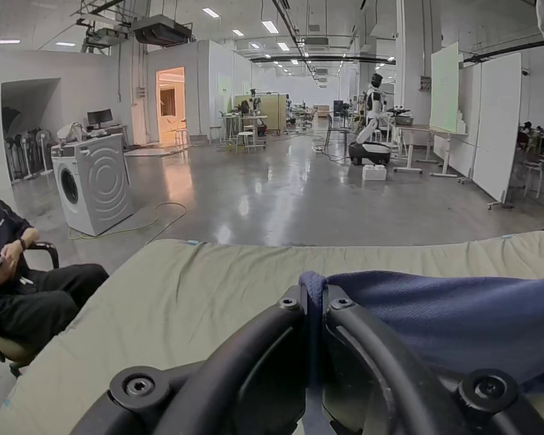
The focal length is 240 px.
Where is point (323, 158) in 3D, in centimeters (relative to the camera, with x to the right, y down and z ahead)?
(97.4, -111.8, 448.9)

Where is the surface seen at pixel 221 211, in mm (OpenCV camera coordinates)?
(-516, -54, 2493)

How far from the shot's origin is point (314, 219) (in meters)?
2.242

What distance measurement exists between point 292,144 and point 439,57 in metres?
3.890

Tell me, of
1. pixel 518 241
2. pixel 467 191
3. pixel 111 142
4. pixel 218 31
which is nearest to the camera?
pixel 518 241

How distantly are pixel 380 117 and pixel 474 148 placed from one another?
157.6 cm

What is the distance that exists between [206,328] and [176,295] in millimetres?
174

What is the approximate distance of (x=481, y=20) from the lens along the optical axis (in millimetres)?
3642

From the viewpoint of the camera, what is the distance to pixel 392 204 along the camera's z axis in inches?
94.93

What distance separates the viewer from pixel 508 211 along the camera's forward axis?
6.165ft

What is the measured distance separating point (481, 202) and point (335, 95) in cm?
537.9

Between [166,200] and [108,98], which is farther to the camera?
[108,98]

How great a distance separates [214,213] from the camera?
8.072 feet

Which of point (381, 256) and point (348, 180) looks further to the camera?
point (348, 180)

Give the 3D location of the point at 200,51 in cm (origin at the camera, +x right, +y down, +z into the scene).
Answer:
(-220.0, -450.8, 564.4)

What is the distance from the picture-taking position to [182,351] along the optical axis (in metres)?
0.534

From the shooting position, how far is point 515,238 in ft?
2.397

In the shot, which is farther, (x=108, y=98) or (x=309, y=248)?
(x=108, y=98)

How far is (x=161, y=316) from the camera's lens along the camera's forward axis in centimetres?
63.9

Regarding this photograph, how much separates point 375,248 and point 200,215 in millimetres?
1895

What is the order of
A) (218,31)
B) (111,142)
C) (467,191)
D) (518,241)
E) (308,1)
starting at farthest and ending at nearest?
(218,31) > (308,1) > (467,191) > (111,142) > (518,241)

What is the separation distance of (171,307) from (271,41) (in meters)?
7.909

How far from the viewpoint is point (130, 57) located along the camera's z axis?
5.340 meters
